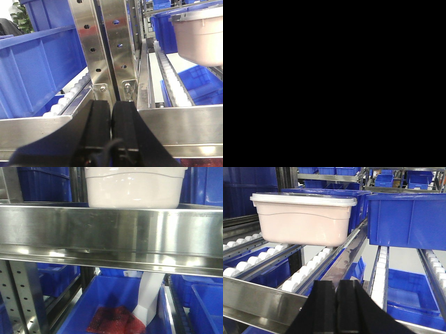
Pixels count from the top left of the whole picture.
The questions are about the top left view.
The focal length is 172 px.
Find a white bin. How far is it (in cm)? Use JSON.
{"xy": [200, 38], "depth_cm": 44.3}
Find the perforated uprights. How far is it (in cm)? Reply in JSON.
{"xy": [112, 44], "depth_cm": 36.0}
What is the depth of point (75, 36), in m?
0.648
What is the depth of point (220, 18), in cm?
39.7
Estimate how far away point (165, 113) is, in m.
0.268
